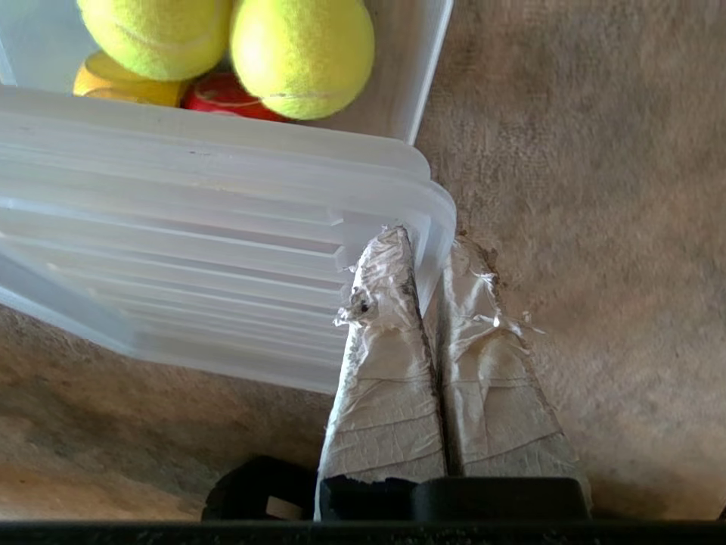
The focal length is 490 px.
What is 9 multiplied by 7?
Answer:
63
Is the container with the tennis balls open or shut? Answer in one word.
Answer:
Open
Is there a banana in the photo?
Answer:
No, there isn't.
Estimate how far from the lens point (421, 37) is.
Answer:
The depth is 255 millimeters.
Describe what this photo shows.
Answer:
A gripper with two worn, tape-wrapped fingers is at the edge of a translucent plastic lid or tray. Behind it is a clear container holding two yellow-green tennis balls with a yellow item and a red item. Everything rests on a mottled brown surface.
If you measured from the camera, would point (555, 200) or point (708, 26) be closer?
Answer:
point (708, 26)
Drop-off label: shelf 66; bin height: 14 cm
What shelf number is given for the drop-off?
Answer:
Shelf 66
